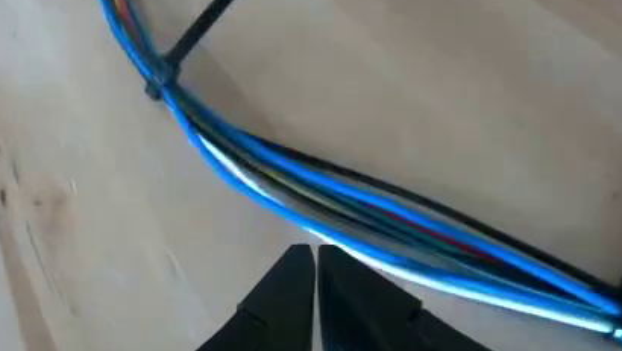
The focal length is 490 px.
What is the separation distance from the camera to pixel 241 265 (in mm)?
136

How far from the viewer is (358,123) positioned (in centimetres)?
14.9

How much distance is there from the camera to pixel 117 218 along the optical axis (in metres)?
0.150

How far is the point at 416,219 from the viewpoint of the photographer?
0.130 metres

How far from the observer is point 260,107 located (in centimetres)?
15.9

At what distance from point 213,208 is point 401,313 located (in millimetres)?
84

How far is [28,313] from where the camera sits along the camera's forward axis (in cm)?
14.1

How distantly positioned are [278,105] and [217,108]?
0.068ft

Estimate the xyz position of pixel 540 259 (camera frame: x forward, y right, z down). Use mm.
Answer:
(122, 54, 20)

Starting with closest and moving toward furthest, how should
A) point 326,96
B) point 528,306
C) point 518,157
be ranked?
point 528,306 < point 518,157 < point 326,96

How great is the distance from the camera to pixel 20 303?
14.3 cm

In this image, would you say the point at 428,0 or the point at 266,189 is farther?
the point at 428,0

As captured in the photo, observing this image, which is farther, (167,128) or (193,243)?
(167,128)

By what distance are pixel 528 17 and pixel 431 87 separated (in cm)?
3.7

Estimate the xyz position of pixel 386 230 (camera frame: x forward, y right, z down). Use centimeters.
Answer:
(13.1, 1.9, 1.4)

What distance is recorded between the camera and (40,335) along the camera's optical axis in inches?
5.39

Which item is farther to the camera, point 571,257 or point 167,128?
point 167,128

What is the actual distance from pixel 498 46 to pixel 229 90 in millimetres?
84

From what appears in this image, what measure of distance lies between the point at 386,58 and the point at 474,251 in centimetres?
6.7

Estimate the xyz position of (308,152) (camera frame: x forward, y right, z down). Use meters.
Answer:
(0.148, -0.001, -0.007)

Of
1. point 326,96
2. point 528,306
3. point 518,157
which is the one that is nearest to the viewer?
point 528,306

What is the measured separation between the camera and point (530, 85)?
0.473 feet

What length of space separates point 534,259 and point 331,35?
93 millimetres
